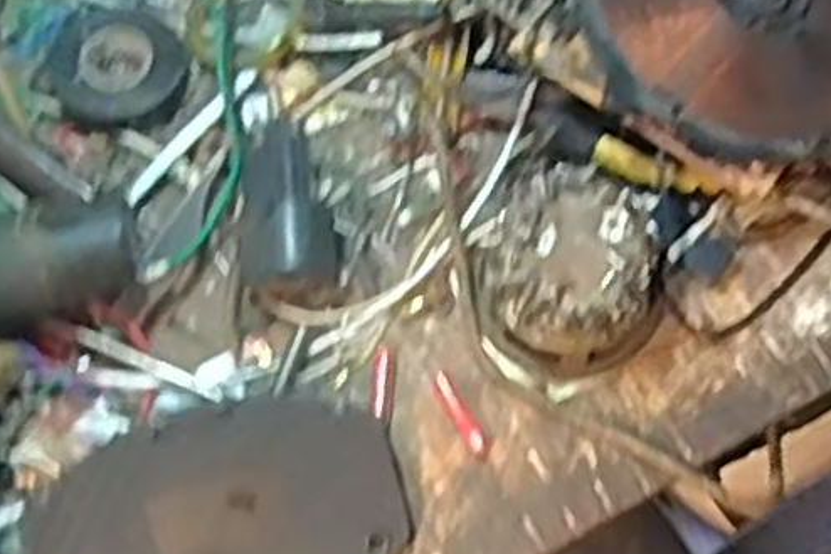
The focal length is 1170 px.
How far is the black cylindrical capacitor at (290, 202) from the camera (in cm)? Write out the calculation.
Endpoints: (288, 120), (288, 300)
Actual span: about 9.1 cm
Span in the image = 300 - 120 = 180 px
Depth = focal length * actual span / span in the image = 1170 * 9.1 / 180 = 59.1 cm
